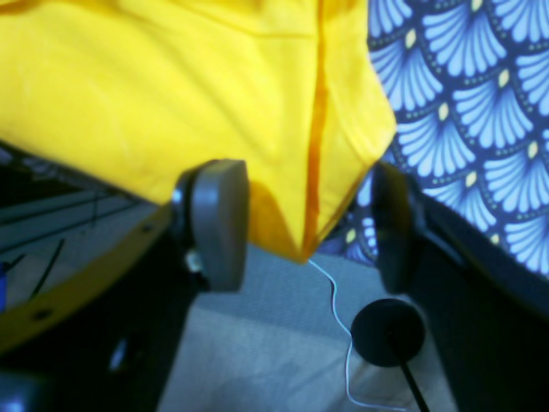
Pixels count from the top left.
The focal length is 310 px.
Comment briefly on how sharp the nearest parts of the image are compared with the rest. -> Gripper fingers blurry; background sharper
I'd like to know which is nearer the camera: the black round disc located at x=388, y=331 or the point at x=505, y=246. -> The point at x=505, y=246
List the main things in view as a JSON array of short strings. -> ["yellow fabric", "navy patterned cloth", "gripper fingers", "round black object", "thin pale cord", "grey surface"]
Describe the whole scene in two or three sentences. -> Two dark, blurred gripper fingers reach in from the lower part of the view, with folded yellow fabric between and above them. The fabric lies partly over a navy cloth with a fan-shaped pattern in light blue and white. Below is a grey surface with a round black object and a thin pale cord.
